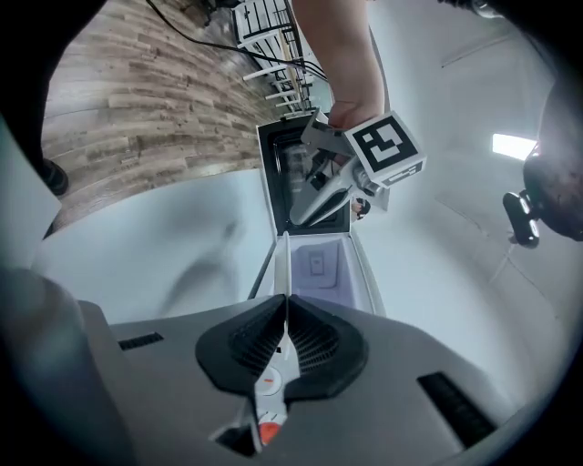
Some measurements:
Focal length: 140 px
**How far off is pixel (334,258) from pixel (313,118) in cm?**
42.1

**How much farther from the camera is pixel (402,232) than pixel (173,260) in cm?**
180.3

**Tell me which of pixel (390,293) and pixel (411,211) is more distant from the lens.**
pixel (411,211)

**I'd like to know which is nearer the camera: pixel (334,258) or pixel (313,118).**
pixel (313,118)

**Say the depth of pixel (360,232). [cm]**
222.0

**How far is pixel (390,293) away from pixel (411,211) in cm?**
190.3

